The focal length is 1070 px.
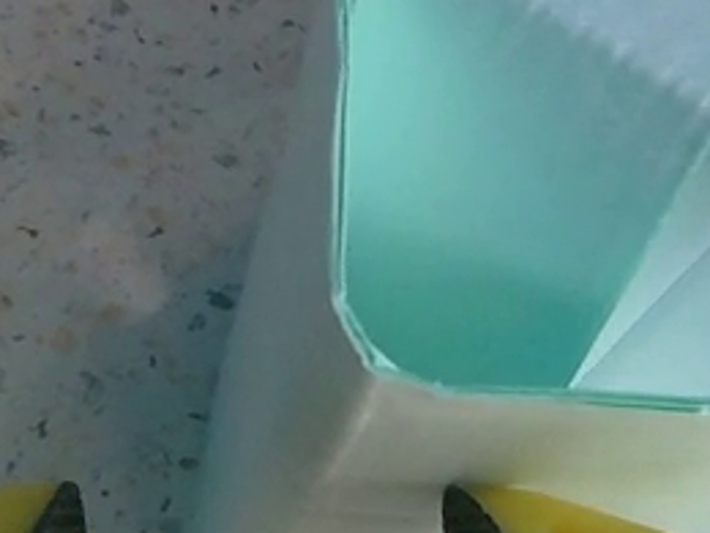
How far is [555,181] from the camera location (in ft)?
0.330

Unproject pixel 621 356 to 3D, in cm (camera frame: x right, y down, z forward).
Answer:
(5.2, 1.7, 21.8)

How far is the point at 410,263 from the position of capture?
0.115 meters

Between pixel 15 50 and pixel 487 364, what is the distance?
0.109 meters

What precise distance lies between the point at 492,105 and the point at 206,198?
0.096m

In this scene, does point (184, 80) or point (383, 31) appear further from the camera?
point (184, 80)

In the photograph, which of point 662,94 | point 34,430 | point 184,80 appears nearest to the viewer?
point 662,94

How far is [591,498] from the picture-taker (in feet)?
0.343

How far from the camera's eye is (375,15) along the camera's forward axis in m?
0.102

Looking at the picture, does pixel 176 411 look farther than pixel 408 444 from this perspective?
Yes

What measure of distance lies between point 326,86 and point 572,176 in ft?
0.079

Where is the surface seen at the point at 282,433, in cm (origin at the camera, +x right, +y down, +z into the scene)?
(-0.7, 1.5, 10.1)

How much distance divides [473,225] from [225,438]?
2.40 inches

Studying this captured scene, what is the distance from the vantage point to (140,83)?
189 mm

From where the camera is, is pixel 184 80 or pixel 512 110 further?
pixel 184 80

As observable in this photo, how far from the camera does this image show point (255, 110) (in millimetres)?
197

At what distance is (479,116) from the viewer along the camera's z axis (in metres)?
0.102

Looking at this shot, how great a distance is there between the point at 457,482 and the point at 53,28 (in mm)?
123

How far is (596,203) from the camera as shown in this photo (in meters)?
0.099

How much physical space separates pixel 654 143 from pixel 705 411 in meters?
0.023

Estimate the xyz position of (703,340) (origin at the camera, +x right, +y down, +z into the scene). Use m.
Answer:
(0.071, 0.015, 0.228)

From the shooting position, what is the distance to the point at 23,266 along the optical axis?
0.170 meters

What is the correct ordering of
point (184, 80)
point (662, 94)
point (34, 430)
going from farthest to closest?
point (184, 80) → point (34, 430) → point (662, 94)
